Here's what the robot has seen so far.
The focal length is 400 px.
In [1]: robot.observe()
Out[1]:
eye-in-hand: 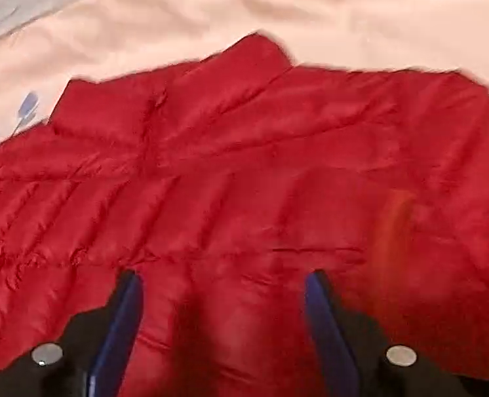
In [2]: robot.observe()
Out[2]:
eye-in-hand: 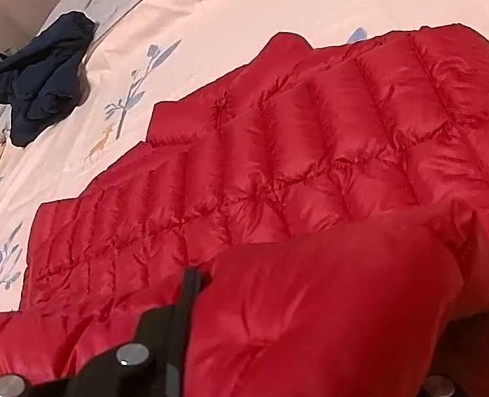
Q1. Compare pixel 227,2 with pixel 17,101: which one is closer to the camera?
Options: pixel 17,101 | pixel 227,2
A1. pixel 227,2

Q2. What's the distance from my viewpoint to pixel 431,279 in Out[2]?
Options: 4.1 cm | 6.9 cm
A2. 6.9 cm

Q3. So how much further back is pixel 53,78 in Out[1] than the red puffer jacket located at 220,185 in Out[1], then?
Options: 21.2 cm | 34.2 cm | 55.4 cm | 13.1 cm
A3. 21.2 cm

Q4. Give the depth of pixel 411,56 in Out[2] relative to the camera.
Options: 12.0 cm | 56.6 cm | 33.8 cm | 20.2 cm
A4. 20.2 cm

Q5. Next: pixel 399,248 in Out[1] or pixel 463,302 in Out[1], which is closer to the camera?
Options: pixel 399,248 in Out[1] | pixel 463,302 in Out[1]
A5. pixel 463,302 in Out[1]

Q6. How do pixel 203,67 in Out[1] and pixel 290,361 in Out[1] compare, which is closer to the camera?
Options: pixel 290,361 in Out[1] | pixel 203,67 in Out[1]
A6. pixel 290,361 in Out[1]

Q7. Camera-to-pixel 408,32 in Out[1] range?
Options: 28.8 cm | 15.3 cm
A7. 28.8 cm

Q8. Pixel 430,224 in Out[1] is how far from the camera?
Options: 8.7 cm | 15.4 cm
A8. 15.4 cm

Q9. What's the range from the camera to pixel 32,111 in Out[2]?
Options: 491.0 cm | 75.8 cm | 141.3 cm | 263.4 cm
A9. 75.8 cm

